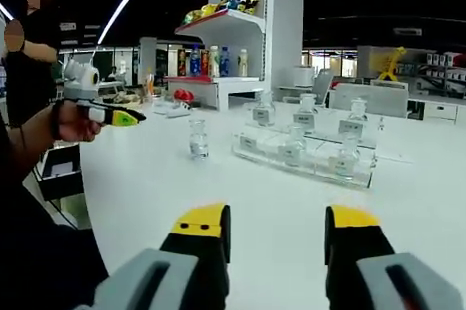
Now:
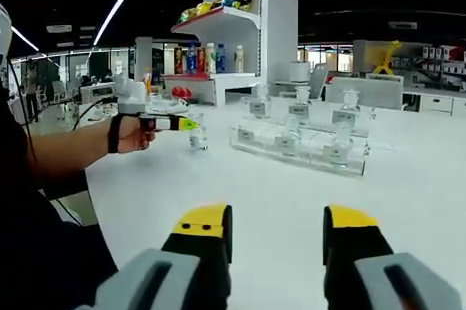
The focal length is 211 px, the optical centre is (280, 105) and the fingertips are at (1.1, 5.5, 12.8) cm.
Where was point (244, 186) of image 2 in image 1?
[246, 195]
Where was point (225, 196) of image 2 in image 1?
[224, 198]
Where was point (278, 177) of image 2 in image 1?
[281, 187]
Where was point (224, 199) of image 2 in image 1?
[223, 200]
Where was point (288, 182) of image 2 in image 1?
[292, 194]
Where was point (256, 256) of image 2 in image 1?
[257, 263]
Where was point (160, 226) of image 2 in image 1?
[157, 235]
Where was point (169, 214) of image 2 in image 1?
[167, 223]
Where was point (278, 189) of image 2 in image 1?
[281, 201]
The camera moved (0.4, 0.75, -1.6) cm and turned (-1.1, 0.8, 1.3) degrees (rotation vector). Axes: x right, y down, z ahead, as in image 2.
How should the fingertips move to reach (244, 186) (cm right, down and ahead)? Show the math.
Match in image 1: (246, 195)
Lens distortion: small
With the camera's turn undone = (246, 195) rotated by (1.1, -0.8, -1.3) degrees = (245, 191)
Shift in y = 191 - 186 = 5 px, too small to triangulate
Depth by eye ~ 34.1 cm
Right of the camera ~ -6.1 cm
Down from the camera ~ 14.0 cm
Offset = (right, down, depth) - fingertips = (-6.1, 14.0, 34.1) - (1.1, 5.5, 12.8) = (-7.2, 8.5, 21.3) cm
If I closed now, would that point be between the fingertips? no
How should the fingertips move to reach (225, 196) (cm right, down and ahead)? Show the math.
Match in image 1: (224, 198)
Lens distortion: too large to triangulate
Depth by eye ~ 30.7 cm
Right of the camera ~ -8.7 cm
Down from the camera ~ 14.6 cm
Offset = (right, down, depth) - fingertips = (-8.7, 14.6, 30.7) - (1.1, 5.5, 12.8) = (-9.8, 9.1, 17.9) cm
If I closed now, would that point be between the fingertips? no
